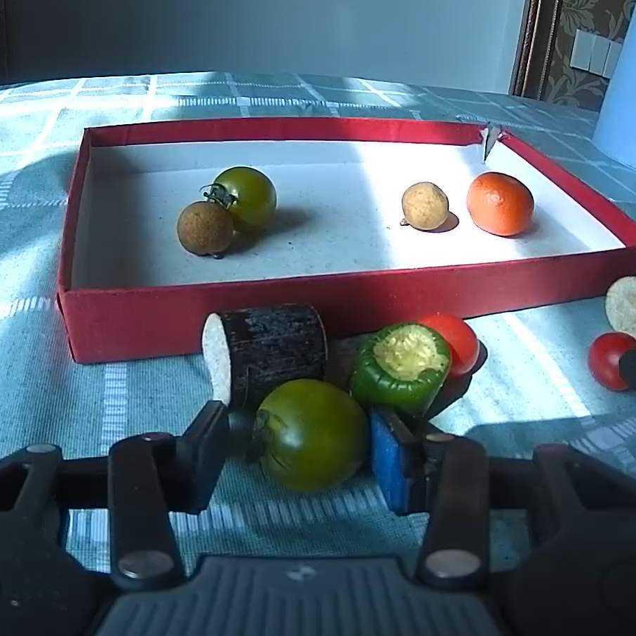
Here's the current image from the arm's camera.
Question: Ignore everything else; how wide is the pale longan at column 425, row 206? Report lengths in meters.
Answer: 0.027 meters

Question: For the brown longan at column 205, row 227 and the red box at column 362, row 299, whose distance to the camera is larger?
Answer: the brown longan

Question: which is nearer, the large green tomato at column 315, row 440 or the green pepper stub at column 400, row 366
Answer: the large green tomato

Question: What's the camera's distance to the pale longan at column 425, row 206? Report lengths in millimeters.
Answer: 289 millimeters

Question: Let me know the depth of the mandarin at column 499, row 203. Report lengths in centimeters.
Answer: 29.4 centimeters

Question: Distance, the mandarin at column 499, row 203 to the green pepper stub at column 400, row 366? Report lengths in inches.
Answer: 6.8 inches

